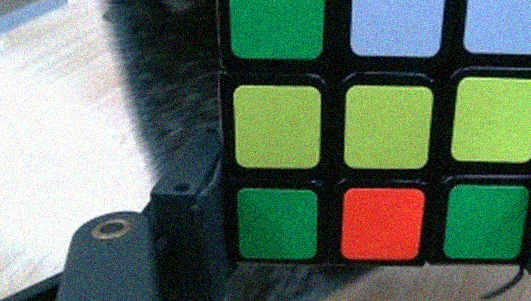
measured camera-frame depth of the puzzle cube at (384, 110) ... 8 cm.
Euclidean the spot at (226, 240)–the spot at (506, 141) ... 6 cm.
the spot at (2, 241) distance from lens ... 23 cm.
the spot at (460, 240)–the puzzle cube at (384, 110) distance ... 3 cm.
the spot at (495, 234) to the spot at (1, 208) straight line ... 25 cm.
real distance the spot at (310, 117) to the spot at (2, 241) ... 21 cm.
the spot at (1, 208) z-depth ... 25 cm.
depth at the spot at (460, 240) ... 8 cm.
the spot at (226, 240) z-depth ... 9 cm.
